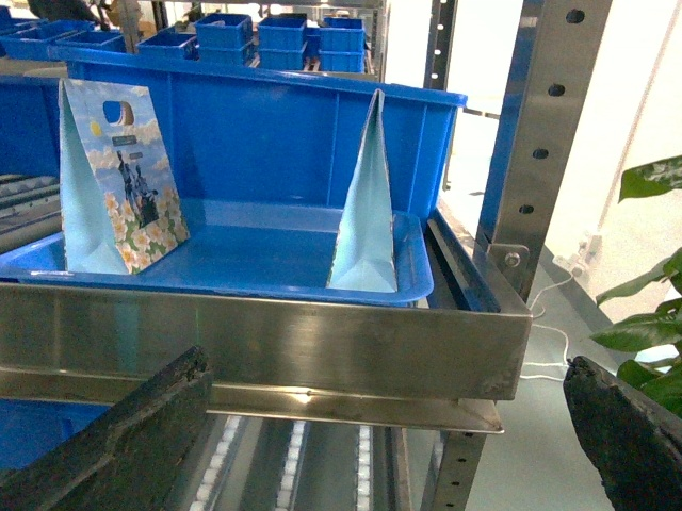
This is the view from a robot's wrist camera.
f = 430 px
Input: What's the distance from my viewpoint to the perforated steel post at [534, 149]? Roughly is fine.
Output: 37 centimeters.
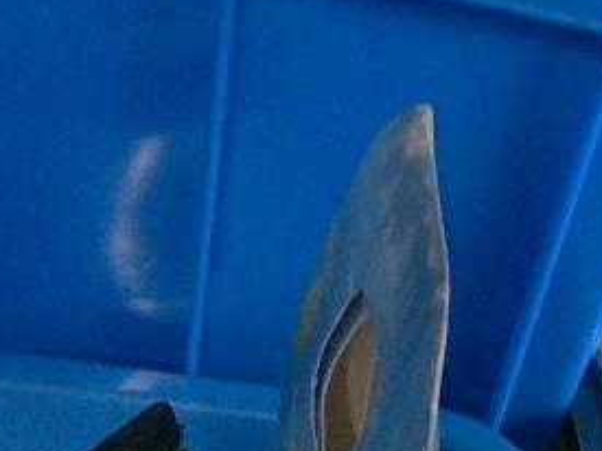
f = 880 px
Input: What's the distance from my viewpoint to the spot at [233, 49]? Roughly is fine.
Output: 22 centimeters.
